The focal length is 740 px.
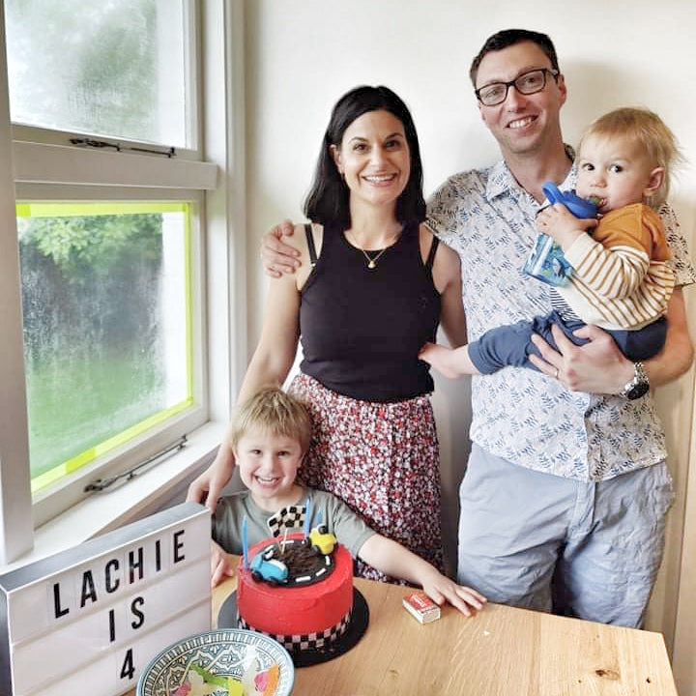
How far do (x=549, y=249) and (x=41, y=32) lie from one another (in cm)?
105

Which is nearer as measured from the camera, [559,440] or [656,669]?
[656,669]

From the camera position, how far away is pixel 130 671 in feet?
3.37

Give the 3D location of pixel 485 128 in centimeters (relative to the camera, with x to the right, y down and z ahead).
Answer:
(35, -57, 189)

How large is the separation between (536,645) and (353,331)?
0.76 m

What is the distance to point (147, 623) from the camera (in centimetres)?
104

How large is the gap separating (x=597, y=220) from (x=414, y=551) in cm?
88

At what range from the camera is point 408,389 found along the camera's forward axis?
172 cm

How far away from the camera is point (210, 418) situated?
2.18 metres

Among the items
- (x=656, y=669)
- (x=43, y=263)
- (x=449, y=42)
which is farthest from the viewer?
(x=449, y=42)

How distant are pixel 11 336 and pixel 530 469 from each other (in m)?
1.04

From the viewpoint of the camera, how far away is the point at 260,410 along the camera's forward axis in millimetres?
1600

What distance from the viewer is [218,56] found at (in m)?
1.96

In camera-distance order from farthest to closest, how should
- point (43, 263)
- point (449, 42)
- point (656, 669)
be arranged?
point (449, 42) → point (43, 263) → point (656, 669)

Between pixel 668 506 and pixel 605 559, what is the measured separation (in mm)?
176

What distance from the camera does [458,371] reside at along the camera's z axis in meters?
1.65

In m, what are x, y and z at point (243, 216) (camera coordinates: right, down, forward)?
(-0.30, -0.38, 2.10)

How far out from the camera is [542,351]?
1423mm

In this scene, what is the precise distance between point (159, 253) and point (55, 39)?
60 cm

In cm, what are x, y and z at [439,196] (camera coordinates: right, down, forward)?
(21, -35, 173)

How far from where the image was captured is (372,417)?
1.67 metres

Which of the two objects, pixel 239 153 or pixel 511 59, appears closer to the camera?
pixel 511 59

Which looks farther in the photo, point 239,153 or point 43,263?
point 239,153
